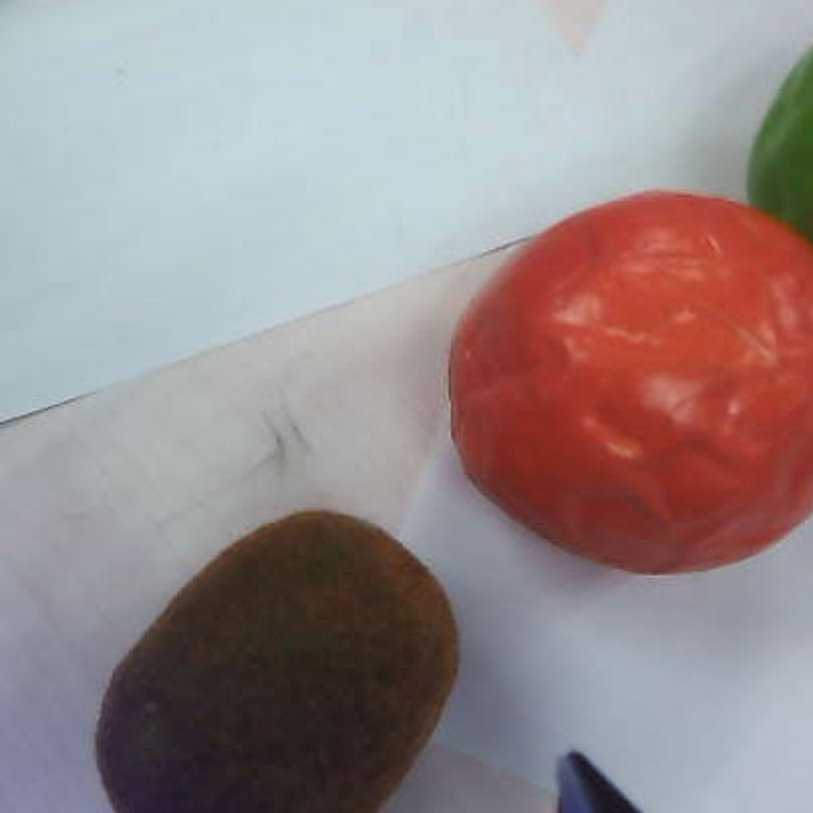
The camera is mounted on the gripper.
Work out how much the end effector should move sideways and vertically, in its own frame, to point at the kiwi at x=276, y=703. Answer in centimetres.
right 0.7 and down 3.7

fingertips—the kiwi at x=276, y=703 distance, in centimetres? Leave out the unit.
5.4

